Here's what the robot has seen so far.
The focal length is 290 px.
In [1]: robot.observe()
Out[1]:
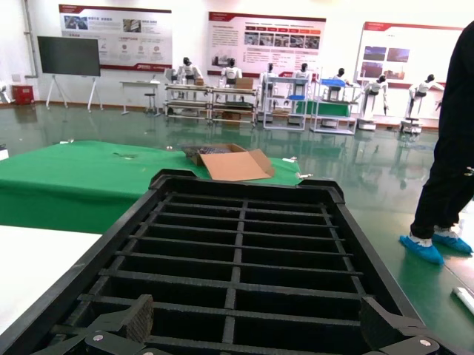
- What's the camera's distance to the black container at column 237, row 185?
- 54 cm
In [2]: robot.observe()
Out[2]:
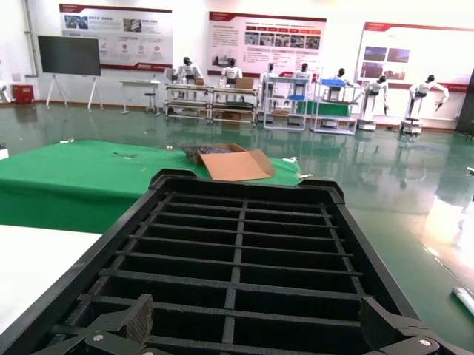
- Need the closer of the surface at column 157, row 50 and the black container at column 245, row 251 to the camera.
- the black container at column 245, row 251
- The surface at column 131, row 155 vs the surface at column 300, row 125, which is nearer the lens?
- the surface at column 131, row 155
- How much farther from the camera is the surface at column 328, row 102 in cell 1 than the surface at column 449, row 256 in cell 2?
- 363 cm
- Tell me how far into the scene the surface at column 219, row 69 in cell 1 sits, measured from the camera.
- 653 cm
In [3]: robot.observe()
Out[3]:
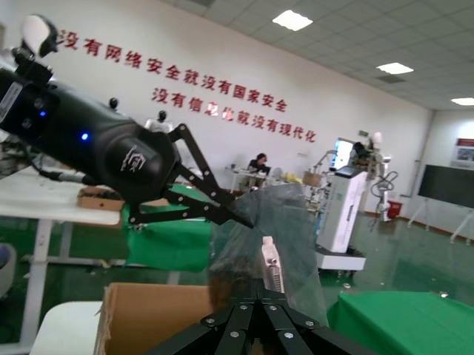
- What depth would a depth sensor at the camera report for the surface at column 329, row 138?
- 738 cm
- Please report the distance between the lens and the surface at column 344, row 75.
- 726 cm
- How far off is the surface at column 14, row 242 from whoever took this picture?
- 238 cm
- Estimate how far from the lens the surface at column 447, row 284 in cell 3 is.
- 377 cm
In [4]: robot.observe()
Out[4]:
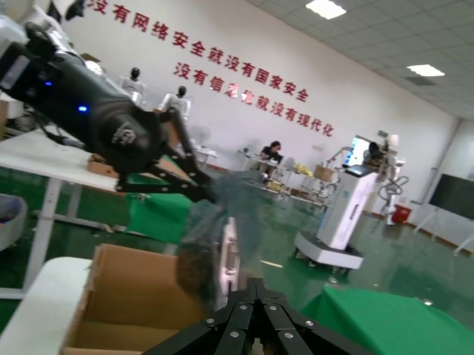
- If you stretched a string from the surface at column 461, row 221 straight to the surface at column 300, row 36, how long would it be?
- 550 cm
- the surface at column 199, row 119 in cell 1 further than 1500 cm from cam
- no
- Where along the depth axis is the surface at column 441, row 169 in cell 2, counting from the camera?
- 432 cm
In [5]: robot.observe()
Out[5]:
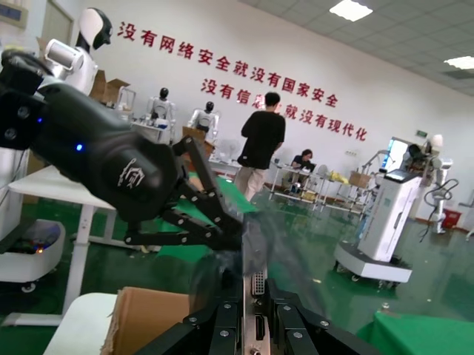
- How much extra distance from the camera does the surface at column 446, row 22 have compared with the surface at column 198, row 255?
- 309 cm
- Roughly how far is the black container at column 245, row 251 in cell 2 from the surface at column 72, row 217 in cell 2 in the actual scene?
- 81 cm
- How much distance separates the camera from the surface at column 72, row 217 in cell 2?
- 96 cm
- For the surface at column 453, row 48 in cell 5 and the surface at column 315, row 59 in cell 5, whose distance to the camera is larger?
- the surface at column 315, row 59 in cell 5
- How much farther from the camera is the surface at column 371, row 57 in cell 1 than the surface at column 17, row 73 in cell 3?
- 581 cm
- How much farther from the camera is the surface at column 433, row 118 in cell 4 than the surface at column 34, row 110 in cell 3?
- 744 cm
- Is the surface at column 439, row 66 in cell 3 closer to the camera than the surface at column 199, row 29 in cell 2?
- yes
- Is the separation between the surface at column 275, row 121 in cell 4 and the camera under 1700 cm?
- yes
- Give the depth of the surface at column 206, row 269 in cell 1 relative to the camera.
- 35 cm
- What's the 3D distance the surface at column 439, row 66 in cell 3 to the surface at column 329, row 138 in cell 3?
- 267 cm
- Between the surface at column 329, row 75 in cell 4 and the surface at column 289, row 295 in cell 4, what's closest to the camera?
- the surface at column 289, row 295 in cell 4
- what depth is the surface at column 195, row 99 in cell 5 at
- 626 cm
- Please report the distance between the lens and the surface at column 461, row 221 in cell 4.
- 643 cm
